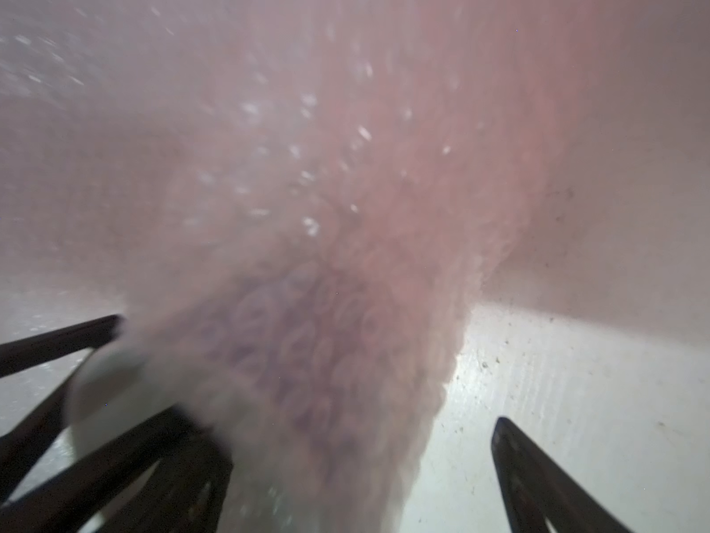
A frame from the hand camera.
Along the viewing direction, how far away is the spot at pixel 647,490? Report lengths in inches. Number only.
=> 5.3
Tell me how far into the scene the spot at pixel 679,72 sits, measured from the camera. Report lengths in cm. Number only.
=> 10.5
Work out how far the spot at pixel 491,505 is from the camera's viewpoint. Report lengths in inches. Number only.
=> 6.2
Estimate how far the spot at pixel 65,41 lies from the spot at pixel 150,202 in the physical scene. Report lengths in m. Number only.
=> 0.093
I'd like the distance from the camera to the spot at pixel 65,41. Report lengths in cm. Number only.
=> 17.3
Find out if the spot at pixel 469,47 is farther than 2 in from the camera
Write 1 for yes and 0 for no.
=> 1
